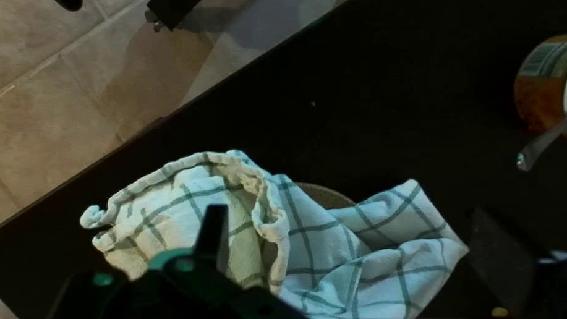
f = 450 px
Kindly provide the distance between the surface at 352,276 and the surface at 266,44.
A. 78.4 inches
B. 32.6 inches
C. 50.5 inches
B. 32.6 inches
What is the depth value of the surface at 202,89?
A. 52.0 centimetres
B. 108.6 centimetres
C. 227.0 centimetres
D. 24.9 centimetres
B. 108.6 centimetres
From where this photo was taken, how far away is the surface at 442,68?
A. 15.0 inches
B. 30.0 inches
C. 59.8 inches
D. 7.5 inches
A. 15.0 inches
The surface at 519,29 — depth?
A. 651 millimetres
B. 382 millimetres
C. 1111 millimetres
B. 382 millimetres
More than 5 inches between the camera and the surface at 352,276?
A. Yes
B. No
A. Yes
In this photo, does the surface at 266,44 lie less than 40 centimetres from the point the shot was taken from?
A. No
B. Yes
A. No
